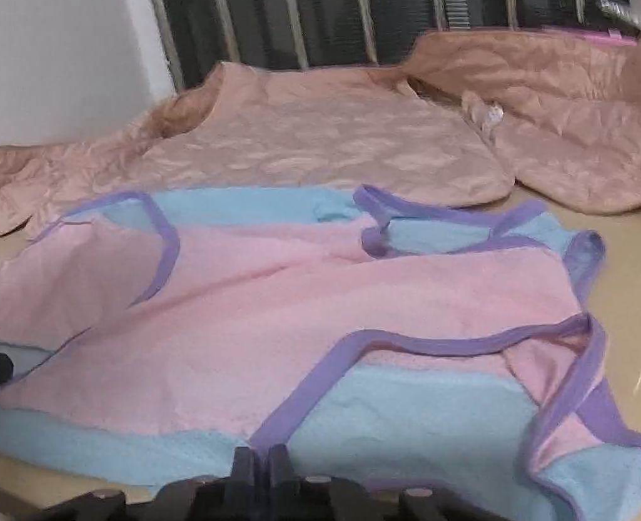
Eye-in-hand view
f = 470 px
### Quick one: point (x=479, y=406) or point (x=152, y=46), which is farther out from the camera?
In this photo, of point (x=152, y=46) and point (x=479, y=406), the more distant one is point (x=152, y=46).

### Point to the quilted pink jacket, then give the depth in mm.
(x=324, y=147), 512 millimetres

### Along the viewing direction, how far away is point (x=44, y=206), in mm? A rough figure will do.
The distance between the lens and point (x=44, y=206) is 499 millimetres.

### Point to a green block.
The camera can't see the green block from here.

